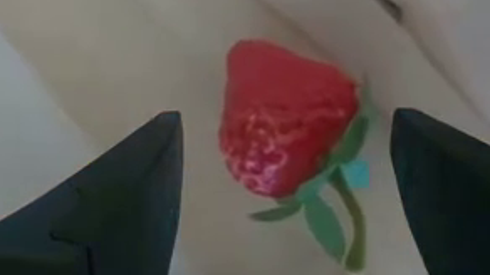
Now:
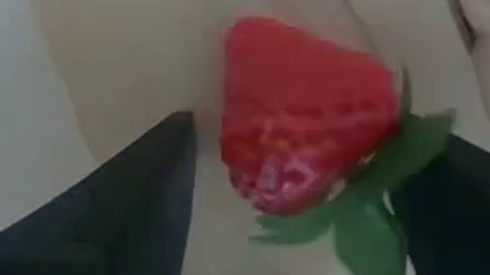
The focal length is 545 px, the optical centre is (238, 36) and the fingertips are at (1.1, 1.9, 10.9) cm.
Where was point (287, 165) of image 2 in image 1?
[267, 150]
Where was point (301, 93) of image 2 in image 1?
[275, 93]
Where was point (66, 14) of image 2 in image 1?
[77, 89]
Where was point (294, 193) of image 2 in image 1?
[274, 174]
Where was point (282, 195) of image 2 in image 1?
[265, 176]
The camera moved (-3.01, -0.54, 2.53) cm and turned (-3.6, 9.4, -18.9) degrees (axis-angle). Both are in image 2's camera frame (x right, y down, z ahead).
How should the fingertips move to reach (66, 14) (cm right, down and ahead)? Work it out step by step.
Same point in image 1: (77, 89)
Lens distortion: small
Without the rotation = (77, 89) rotated by (3.6, -9.4, 18.9) degrees = (-28, -16)
Shift in x = -28 − 66 = -94 px
Pixels from centre = -28 − 238 = -266 px
Depth = (focal length × move right − pixels from centre × move ahead) ÷ shift = (545 × (-3.01) − (-266) × 2.53) ÷ (-94) = (-1640.45 − (-672.98)) ÷ (-94) = -967.47 ÷ (-94) = 10.3 cm
Right of the camera = (x − centre x) × depth ÷ focal length = (66 − 238) × 10.3 ÷ 545 = -3.3 cm
Down from the camera = (y − centre y) × depth ÷ focal length = (14 − 36) × 10.3 ÷ 545 = -0.4 cm
Offset = (right, down, depth) − fingertips = (-3.3, -0.4, 10.3) − (1.1, 1.9, 10.9) = (-4.4, -2.3, -0.6) cm
Between the fingers? no
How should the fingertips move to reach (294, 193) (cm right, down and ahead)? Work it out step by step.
Same point in image 1: (274, 174)
Lens distortion: small
Without the rotation = (274, 174) rotated by (3.6, -9.4, 18.9) degrees = (145, 129)
Shift in x = 145 − 294 = -149 px
Pixels from centre = 145 − 238 = -93 px
Depth = (focal length × move right − pixels from centre × move ahead) ÷ shift = (545 × (-3.01) − (-93) × 2.53) ÷ (-149) = (-1640.45 − (-235.29)) ÷ (-149) = -1405.16 ÷ (-149) = 9.4 cm
Right of the camera = (x − centre x) × depth ÷ focal length = (294 − 238) × 9.4 ÷ 545 = 1.0 cm
Down from the camera = (y − centre y) × depth ÷ focal length = (193 − 36) × 9.4 ÷ 545 = 2.7 cm
Offset = (right, down, depth) − fingertips = (1.0, 2.7, 9.4) − (1.1, 1.9, 10.9) = (-0.1, 0.8, -1.5) cm
Between the fingers? yes
